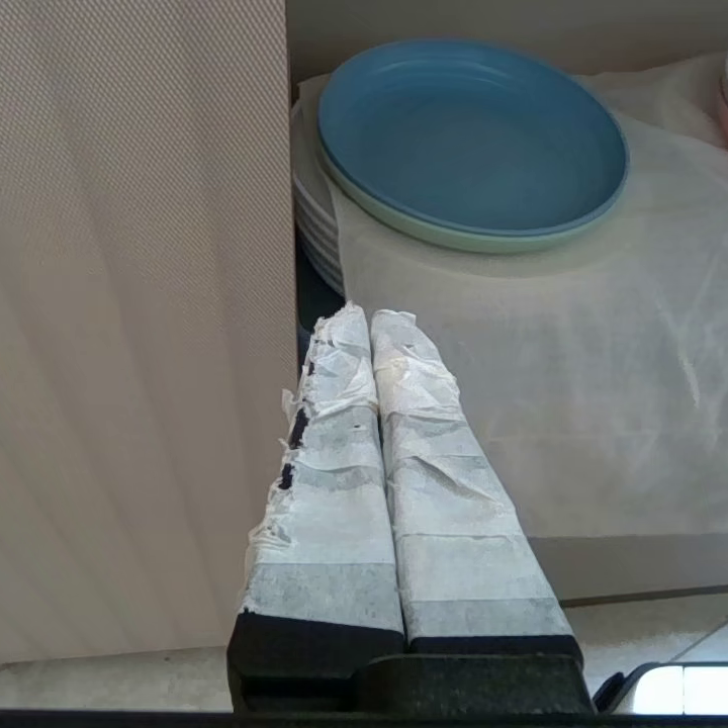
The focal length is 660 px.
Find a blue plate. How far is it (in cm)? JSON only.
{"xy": [469, 142], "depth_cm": 42.6}
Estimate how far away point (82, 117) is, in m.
0.217
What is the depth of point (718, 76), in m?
0.481
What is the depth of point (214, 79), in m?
0.212
